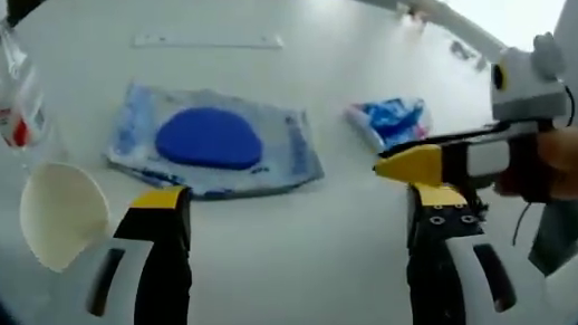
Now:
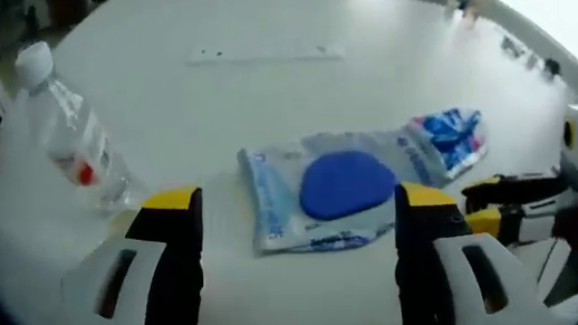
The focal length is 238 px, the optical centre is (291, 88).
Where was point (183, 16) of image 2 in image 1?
[133, 5]
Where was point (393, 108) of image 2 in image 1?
[332, 95]
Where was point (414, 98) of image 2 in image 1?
[355, 87]
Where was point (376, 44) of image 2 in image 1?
[319, 38]
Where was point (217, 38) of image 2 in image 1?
[162, 26]
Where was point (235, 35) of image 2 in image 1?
[181, 23]
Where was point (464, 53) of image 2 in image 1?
[410, 52]
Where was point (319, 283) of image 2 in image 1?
[257, 264]
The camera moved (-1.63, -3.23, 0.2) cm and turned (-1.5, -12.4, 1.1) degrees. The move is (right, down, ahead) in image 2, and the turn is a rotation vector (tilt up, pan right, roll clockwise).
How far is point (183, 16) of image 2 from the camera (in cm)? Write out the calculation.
Same point in image 1: (133, 5)
Lens distortion: too large to triangulate
Depth ≈ 55.6 cm
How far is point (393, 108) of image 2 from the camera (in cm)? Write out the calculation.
Same point in image 1: (332, 95)
Lens distortion: too large to triangulate
Depth ≈ 35.0 cm
